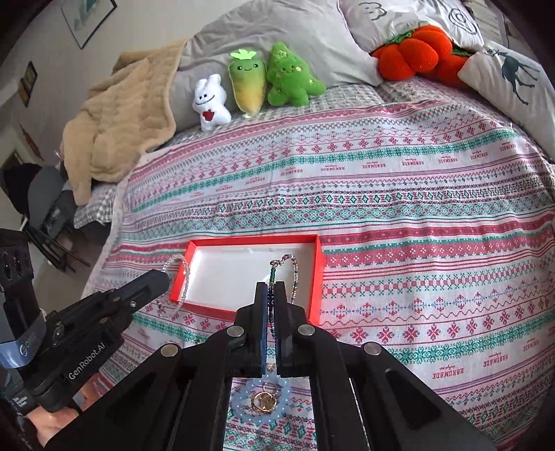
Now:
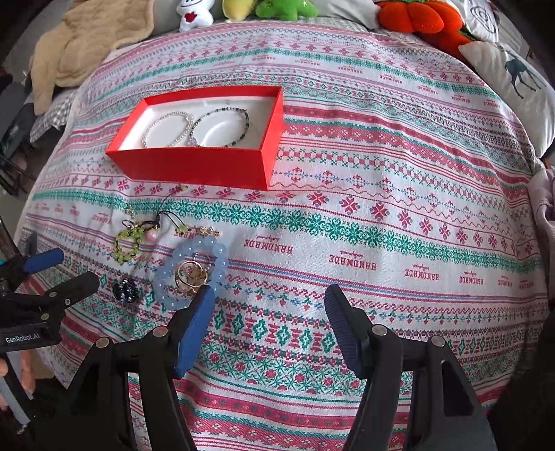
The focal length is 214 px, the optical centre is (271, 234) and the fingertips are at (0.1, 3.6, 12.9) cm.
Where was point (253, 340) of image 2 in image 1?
[312, 441]
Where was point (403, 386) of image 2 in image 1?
out of view
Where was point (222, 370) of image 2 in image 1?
out of view
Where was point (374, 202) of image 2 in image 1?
[406, 327]
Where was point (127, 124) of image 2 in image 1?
[184, 268]
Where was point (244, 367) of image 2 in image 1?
out of view
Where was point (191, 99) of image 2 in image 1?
[237, 245]
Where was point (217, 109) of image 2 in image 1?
[265, 262]
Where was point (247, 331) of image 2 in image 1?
[308, 436]
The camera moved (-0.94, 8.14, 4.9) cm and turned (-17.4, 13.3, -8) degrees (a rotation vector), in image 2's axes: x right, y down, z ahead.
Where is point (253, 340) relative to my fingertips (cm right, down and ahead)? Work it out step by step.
Same point in image 1: (312, 441)
Lens distortion: too large to triangulate
Depth ≈ 14.7 cm
Right of the camera ≈ -1.4 cm
Down from the camera ≈ 8.0 cm
From the fingertips = (right, down, depth) - fingertips = (-1.4, 8.0, 14.7) - (0.1, 3.6, 12.9) = (-1.5, 4.4, 1.8) cm
Would the fingertips close on that exact spot? no
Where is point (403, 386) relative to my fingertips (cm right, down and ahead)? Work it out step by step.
Same point in image 1: out of view, so can't triangulate
Depth ≈ 12.4 cm
Right of the camera ≈ 11.6 cm
Down from the camera ≈ 13.4 cm
From the fingertips = (right, down, depth) - fingertips = (11.6, 13.4, 12.4) - (0.1, 3.6, 12.9) = (11.5, 9.8, -0.5) cm
Would the fingertips close on that exact spot? no
